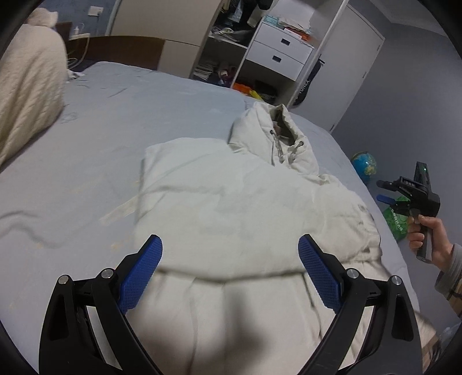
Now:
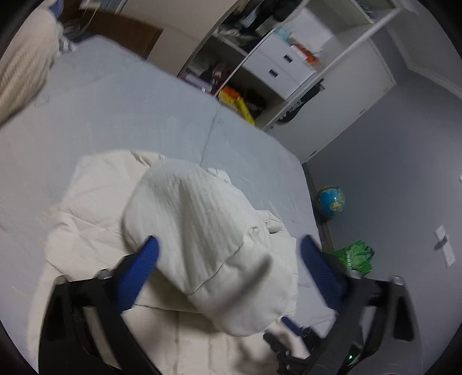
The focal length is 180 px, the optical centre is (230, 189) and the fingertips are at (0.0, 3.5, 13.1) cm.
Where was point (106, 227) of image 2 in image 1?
[208, 194]
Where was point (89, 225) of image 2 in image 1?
[189, 195]
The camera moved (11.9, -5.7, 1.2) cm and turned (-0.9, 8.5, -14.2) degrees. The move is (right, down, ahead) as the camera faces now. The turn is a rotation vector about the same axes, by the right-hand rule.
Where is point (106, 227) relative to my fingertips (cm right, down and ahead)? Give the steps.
Match in image 1: (208, 194)
Lens distortion: too large to triangulate
Estimated depth ≈ 21.3 cm
Right of the camera ≈ -18.0 cm
Down from the camera ≈ 5.6 cm
From the fingertips = (right, down, depth) − fingertips = (-18.0, 5.6, 21.3) − (0.0, 3.5, 13.1) = (-18.0, 2.1, 8.2) cm
Would closing now pinch that exact spot? no
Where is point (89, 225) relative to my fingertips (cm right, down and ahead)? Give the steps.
Match in image 1: (189, 195)
Lens distortion: too large to triangulate
Estimated depth ≈ 19.3 cm
Right of the camera ≈ -20.0 cm
Down from the camera ≈ 5.1 cm
From the fingertips = (right, down, depth) − fingertips = (-20.0, 5.1, 19.3) − (0.0, 3.5, 13.1) = (-20.0, 1.6, 6.2) cm
Would closing now pinch that exact spot? no
